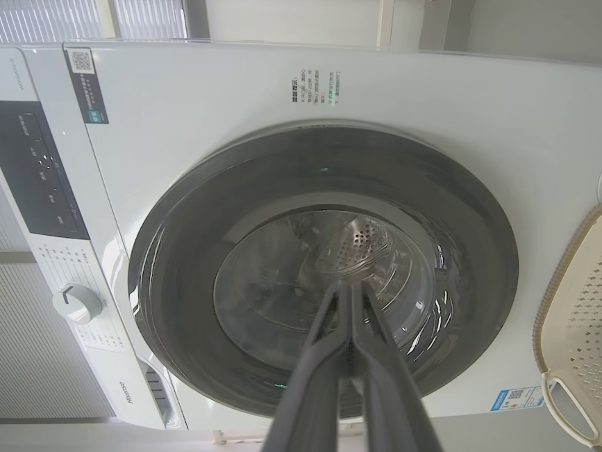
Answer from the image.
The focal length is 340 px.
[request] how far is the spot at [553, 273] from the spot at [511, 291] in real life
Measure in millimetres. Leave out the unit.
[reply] 103
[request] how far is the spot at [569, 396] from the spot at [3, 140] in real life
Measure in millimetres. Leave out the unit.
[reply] 760
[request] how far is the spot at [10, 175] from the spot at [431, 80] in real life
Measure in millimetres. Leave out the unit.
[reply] 456
